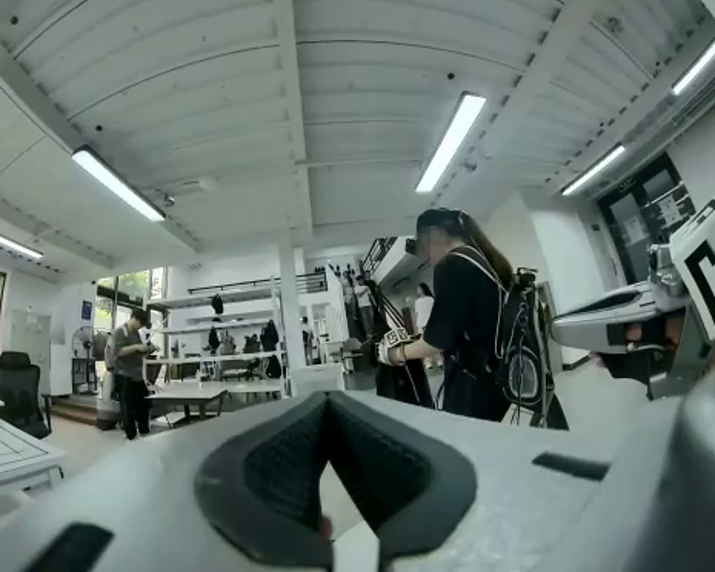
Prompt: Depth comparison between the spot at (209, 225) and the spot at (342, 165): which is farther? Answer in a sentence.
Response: When the spot at (209, 225) and the spot at (342, 165) are compared by camera distance, the farther is the spot at (209, 225).

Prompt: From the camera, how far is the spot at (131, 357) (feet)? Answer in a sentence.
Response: The scene depth at the spot at (131, 357) is 6ft.

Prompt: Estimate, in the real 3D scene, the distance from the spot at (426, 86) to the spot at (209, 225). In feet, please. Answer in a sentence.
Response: distance from the spot at (426, 86) to the spot at (209, 225) is roughly 10ft

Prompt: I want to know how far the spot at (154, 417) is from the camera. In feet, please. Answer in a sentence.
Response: Relative to the camera, the spot at (154, 417) sits at a depth of 7ft.

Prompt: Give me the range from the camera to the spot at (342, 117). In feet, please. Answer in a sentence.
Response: The camera is separated from the spot at (342, 117) by 6ft.

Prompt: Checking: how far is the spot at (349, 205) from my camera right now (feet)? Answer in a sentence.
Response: The spot at (349, 205) lies at roughly 11ft from the camera.

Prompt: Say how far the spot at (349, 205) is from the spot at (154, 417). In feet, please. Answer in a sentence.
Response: As the crow flies, the spot at (349, 205) to the spot at (154, 417) is 14ft.

